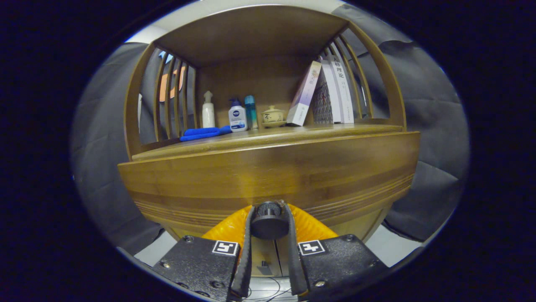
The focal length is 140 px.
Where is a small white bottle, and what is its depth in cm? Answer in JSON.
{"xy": [209, 123], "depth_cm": 42.4}
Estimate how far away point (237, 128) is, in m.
0.44
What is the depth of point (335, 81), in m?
0.30
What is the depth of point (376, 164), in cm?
15.1
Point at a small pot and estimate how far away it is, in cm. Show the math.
Position in the image: (272, 115)
Endpoints: (262, 114), (283, 112)
Size in pixels = √((283 - 262)² + (114 - 112)²) = 21 px
True size ≈ 6.6 cm
Depth = focal length · true size / size in pixels = 140 · 6.6 / 21 = 44.0 cm
